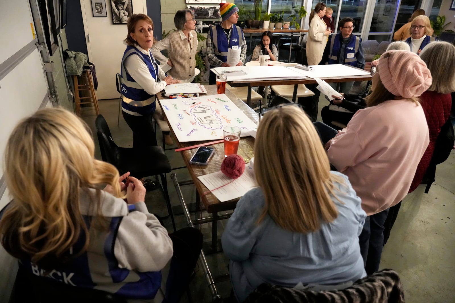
[INFO] approx. length of the glass of amber beer at (231,139): 0.16 meters
[INFO] the woman in pink knit beanie at (382,144) width: 0.58 meters
[INFO] estimated width of the glass of amber beer at (231,139): 0.09 meters
[INFO] the woman in pink knit beanie at (382,144) distance from lens: 2.05 meters
